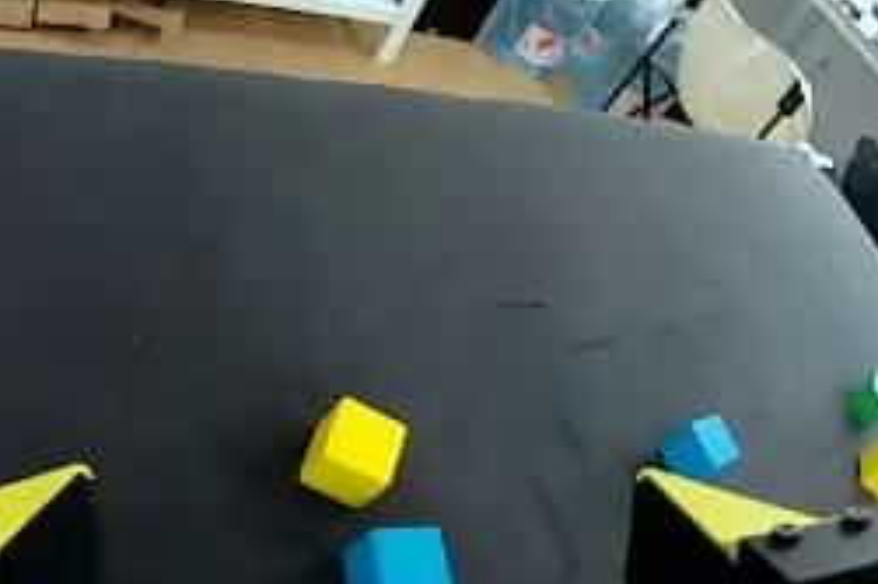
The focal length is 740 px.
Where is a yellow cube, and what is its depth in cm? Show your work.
Position in the image: (348, 466)
Opposite edges: (314, 435), (393, 474)
Span in the image = √((393 - 314)² + (474 - 435)²) = 88 px
True span ≈ 3.5 cm
Distance = focal length · true span / span in the image = 740 · 3.5 / 88 = 29.4 cm
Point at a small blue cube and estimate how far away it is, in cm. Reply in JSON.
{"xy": [393, 564], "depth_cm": 25.0}
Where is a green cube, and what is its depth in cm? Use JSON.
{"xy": [876, 396], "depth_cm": 47.6}
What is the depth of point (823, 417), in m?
0.476
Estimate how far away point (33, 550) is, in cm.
8.3
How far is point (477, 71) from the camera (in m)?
2.089
